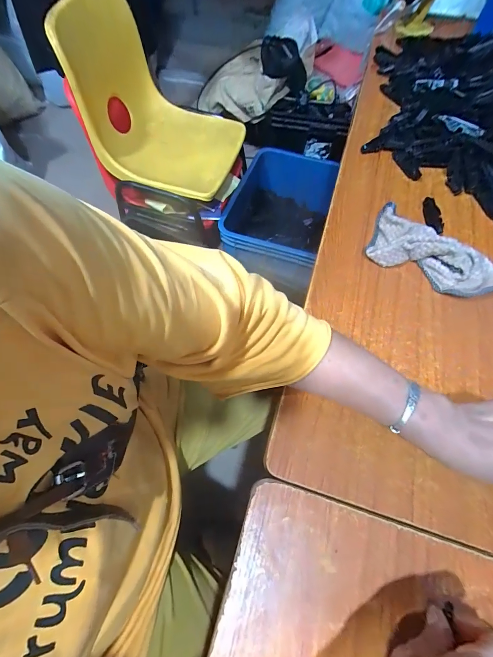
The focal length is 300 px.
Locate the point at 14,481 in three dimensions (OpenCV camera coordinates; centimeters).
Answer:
(-14.1, 9.3, 17.6)

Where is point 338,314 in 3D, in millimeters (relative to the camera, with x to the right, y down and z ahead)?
(126, -18, 427)

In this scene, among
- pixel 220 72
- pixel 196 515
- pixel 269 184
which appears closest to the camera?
pixel 196 515

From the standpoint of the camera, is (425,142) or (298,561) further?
(425,142)

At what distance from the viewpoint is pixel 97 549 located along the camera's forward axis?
22.5 cm

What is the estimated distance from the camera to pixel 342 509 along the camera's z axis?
320mm

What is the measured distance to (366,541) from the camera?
310 mm

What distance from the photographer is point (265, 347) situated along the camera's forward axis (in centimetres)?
29.1

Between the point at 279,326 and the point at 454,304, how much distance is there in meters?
0.305

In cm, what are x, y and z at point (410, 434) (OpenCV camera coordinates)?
(15.3, 10.0, 29.4)

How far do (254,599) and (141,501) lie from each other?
0.142 m

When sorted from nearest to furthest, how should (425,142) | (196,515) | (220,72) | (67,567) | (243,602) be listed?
(67,567) < (243,602) < (425,142) < (196,515) < (220,72)

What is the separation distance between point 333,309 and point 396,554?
28.0cm

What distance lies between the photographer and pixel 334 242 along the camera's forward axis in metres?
0.493

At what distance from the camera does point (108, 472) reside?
244 millimetres

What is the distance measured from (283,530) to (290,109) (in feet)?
4.723

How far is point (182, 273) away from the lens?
8.72 inches

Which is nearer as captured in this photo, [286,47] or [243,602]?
[243,602]

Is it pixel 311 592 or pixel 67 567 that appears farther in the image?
pixel 311 592

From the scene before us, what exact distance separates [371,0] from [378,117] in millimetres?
1293

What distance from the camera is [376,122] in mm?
650

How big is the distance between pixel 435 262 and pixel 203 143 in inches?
30.99

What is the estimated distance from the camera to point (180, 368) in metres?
0.298
